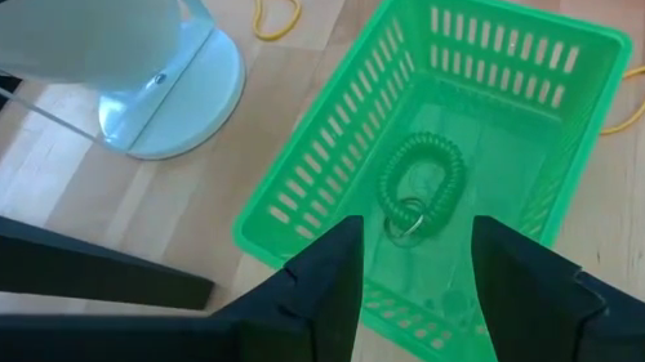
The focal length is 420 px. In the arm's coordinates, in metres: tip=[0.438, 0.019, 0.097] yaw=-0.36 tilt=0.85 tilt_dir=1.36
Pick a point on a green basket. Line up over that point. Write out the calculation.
Green basket: pixel (479, 94)
Where the gripper would land: (437, 301)
Offset right in the image ~ 0.032 m
Offset up in the image ~ 0.111 m
Image right, in the arm's axes = (cos(yaw), sin(yaw)) = (cos(-0.36), sin(-0.36)) = (0.936, -0.352)
Image up, in the arm's axes = (-sin(yaw), cos(yaw)) = (0.352, 0.936)
Move = offset right * image right + offset up * image up = 0.032 * (0.936, -0.352) + 0.111 * (0.352, 0.936) = (0.069, 0.093) m
Target = tip + move = (0.438, 0.019) + (0.069, 0.093) = (0.507, 0.112) m
Distance to move = sqrt(0.069**2 + 0.093**2) = 0.116 m
Lined up already (within 0.02 m)? 0.116 >= 0.02, so no
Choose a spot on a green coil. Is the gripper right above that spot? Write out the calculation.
Green coil: pixel (421, 184)
Where the gripper would land: (437, 301)
Offset right in the image ~ -0.005 m
Offset up in the image ~ 0.058 m
Image right, in the arm's axes = (cos(yaw), sin(yaw)) = (cos(-0.36), sin(-0.36)) = (0.936, -0.352)
Image up, in the arm's axes = (-sin(yaw), cos(yaw)) = (0.352, 0.936)
Move = offset right * image right + offset up * image up = -0.005 * (0.936, -0.352) + 0.058 * (0.352, 0.936) = (0.016, 0.056) m
Target = tip + move = (0.438, 0.019) + (0.016, 0.056) = (0.454, 0.075) m
Distance to move = sqrt(0.016**2 + 0.056**2) = 0.058 m
Lined up (within 0.02 m)? 0.058 >= 0.02, so no
